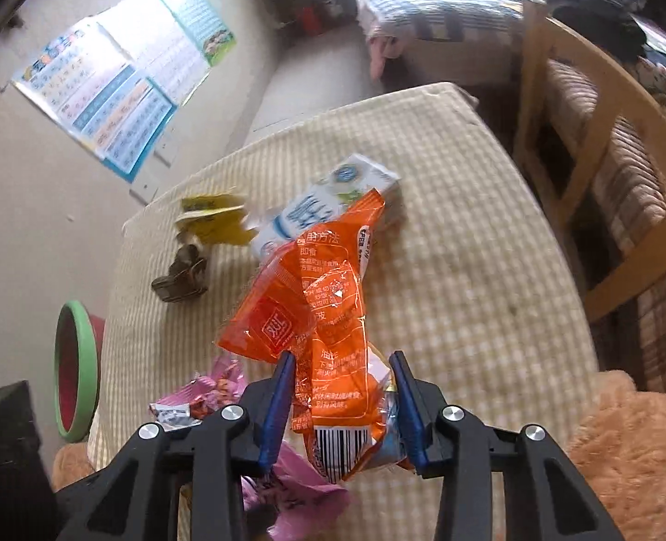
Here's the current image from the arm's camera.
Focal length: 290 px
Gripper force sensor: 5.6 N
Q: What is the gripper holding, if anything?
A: crumpled orange plastic packaging
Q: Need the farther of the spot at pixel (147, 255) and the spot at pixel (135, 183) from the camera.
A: The spot at pixel (135, 183)
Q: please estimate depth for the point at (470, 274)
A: 0.18 m
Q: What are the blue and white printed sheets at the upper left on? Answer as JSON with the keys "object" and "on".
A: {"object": "printed sheets", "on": "wall"}
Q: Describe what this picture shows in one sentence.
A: A black two-jawed gripper holds crumpled orange packaging above a table with a checked cloth, where a white carton and other wrappers lie.
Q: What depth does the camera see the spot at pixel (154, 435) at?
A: 0.06 m
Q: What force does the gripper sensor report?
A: 5.6 N
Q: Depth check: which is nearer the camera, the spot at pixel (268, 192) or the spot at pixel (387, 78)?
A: The spot at pixel (268, 192)
